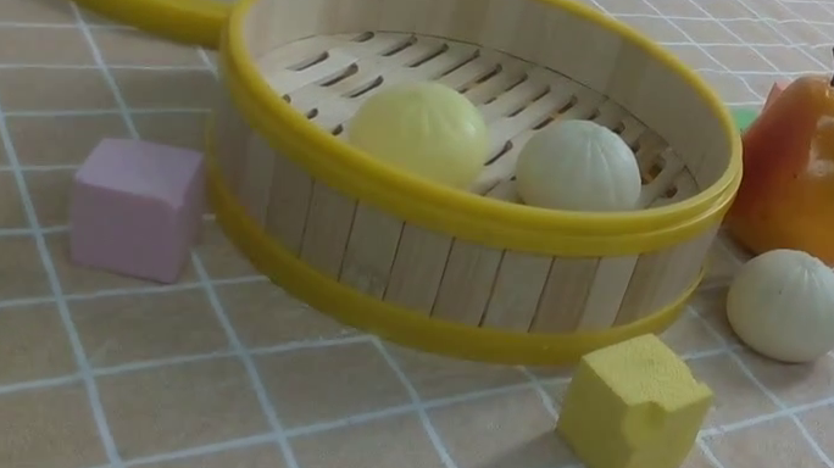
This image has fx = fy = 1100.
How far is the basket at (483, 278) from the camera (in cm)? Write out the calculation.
True span ≈ 19.5 cm
Opposite edges: (221, 91), (714, 238)
Span in the image = √((714 - 221)² + (238 - 91)²) = 514 px
Distance = focal length · true span / span in the image = 1100 · 19.5 / 514 = 41.7 cm
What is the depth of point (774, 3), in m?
0.89
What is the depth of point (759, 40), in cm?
79.7
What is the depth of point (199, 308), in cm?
38.1
